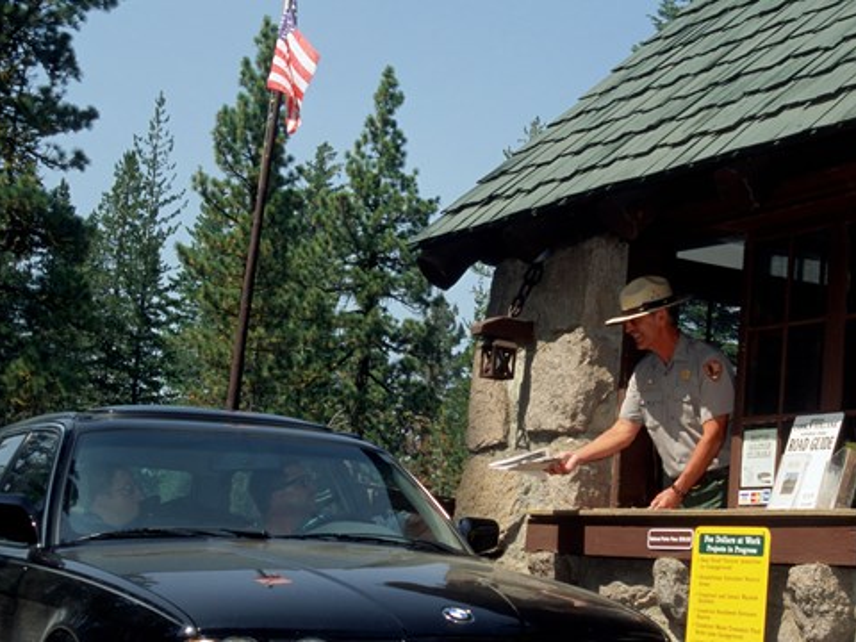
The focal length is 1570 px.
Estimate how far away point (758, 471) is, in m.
7.250
